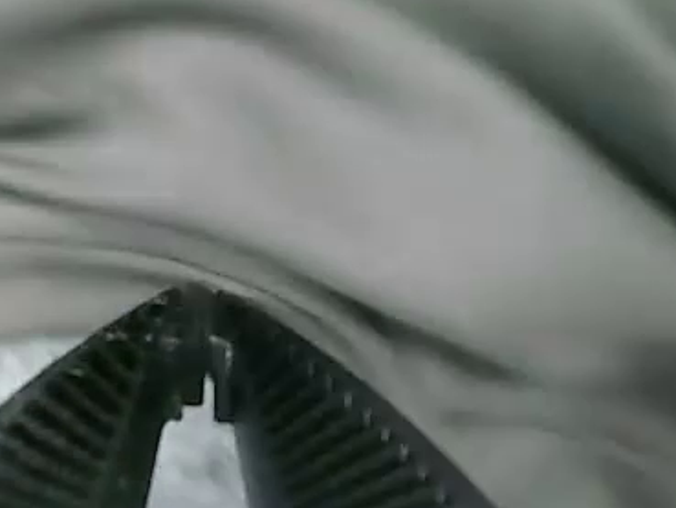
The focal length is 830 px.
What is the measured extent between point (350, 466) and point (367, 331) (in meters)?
0.04

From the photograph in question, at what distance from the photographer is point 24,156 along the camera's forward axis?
0.13m

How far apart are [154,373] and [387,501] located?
38 mm

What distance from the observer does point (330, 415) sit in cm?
10.7

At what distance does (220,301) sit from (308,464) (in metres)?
0.04

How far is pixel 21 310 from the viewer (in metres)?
0.13

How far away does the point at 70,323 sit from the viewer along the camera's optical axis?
13.5cm

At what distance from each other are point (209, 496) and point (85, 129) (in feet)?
0.28

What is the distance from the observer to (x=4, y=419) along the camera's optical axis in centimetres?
9.8

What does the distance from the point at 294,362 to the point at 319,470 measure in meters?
0.02

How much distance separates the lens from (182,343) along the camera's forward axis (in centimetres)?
12.0

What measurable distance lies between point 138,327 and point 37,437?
0.03 m

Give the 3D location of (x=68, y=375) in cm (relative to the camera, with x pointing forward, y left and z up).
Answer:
(10.7, 3.5, -1.6)

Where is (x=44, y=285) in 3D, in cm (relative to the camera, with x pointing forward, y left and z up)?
(13.3, 4.8, -0.5)

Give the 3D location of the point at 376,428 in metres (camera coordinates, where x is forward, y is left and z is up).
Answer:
(0.104, -0.005, -0.021)

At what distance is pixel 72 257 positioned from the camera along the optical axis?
0.13m

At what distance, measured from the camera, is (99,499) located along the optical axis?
0.297 ft

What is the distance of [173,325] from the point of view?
12.3 centimetres
